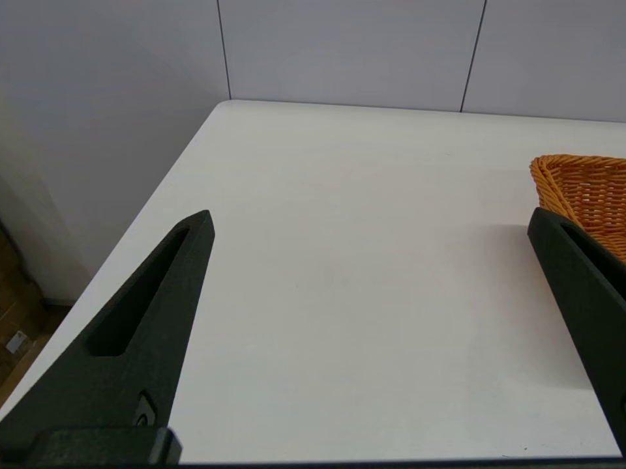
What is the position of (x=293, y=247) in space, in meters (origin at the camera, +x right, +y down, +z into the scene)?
(-0.019, 0.014, 0.437)

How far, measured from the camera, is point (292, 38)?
2.227 ft

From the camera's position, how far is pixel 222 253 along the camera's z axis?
0.431m

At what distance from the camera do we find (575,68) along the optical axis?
0.652 m

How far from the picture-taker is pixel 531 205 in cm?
50.0

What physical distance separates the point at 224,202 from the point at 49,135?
0.573 meters

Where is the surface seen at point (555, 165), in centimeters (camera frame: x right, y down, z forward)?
(24.8, -7.1, 41.2)

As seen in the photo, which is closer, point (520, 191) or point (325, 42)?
point (520, 191)

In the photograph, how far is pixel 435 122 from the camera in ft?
2.247

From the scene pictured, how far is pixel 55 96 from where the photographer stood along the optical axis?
0.805m

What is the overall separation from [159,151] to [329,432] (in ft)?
2.321

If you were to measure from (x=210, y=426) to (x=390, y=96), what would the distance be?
1.976ft

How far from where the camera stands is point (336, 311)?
1.220ft

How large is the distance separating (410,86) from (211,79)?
1.119 ft

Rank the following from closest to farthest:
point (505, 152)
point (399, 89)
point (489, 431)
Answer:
1. point (489, 431)
2. point (505, 152)
3. point (399, 89)

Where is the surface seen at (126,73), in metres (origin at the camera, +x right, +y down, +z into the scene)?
(-0.322, -0.279, 0.756)

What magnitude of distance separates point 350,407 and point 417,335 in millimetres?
89

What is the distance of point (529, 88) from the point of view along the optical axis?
683 millimetres

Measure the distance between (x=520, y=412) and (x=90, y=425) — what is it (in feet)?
1.027

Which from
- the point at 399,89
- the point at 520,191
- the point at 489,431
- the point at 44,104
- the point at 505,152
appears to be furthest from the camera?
the point at 44,104

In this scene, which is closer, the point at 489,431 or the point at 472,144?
the point at 489,431

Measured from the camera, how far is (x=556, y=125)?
2.245 ft

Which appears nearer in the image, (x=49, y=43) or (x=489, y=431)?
(x=489, y=431)
